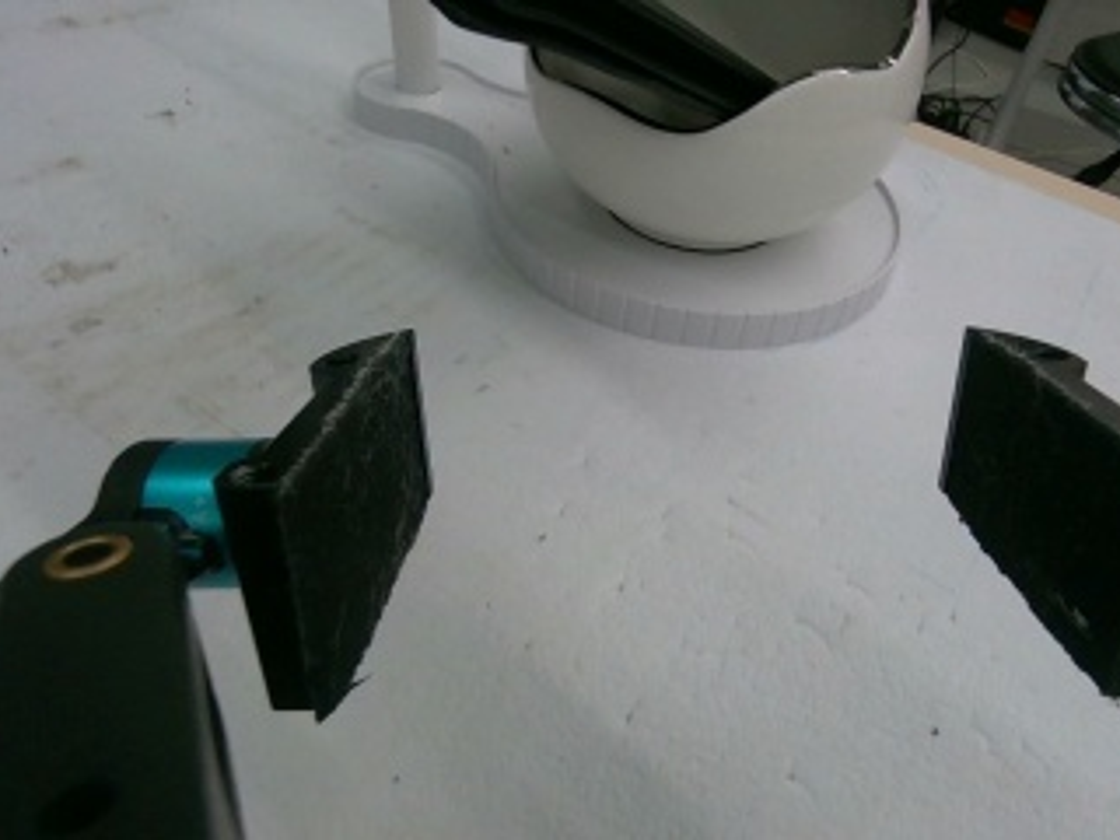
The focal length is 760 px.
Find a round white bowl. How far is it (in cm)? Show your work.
Position in the image: (726, 187)
Endpoints: (562, 162), (913, 114)
Size in pixels = √((913 − 562)² + (162 − 114)²) = 354 px
Real size ≈ 11.3 cm
Distance from the camera = focal length × real size / size in pixels = 760 × 11.3 / 354 = 24.3 cm
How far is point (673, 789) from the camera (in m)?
0.16
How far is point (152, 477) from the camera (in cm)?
8.2
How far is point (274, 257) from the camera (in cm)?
27.1
